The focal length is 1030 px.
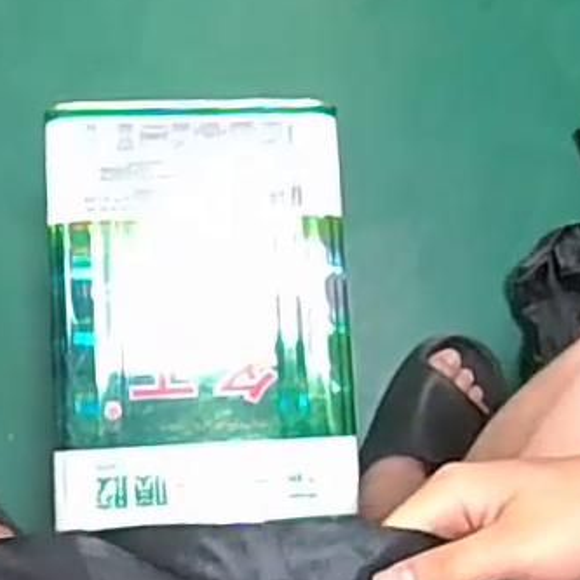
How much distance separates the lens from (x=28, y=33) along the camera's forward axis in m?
1.02

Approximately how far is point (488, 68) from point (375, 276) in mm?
243

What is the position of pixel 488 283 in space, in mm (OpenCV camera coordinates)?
(197, -6, 1026)

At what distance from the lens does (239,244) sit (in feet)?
2.60

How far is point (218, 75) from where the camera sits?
3.389ft

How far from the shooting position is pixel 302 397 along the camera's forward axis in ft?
2.55

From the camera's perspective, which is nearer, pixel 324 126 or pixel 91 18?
pixel 324 126

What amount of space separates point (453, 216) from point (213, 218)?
1.077ft

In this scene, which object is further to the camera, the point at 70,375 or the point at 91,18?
the point at 91,18

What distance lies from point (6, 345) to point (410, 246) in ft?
1.32

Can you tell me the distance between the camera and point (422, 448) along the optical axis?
929 millimetres

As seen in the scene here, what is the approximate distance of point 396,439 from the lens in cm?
93.8

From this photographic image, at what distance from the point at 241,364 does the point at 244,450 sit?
0.07 metres

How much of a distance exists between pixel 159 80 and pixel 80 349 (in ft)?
1.18

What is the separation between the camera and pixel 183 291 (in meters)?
0.79

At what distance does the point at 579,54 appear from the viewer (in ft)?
3.53

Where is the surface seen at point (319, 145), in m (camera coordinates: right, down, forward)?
(0.023, -0.113, 0.810)

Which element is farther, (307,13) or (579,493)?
(307,13)

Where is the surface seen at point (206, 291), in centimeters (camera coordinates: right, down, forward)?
(-6.4, 0.2, 78.8)

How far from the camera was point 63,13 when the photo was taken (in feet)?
3.38

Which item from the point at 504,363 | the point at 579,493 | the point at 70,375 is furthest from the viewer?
the point at 504,363

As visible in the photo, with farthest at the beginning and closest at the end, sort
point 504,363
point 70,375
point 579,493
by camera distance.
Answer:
point 504,363 > point 70,375 > point 579,493

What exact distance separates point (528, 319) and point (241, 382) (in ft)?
1.14
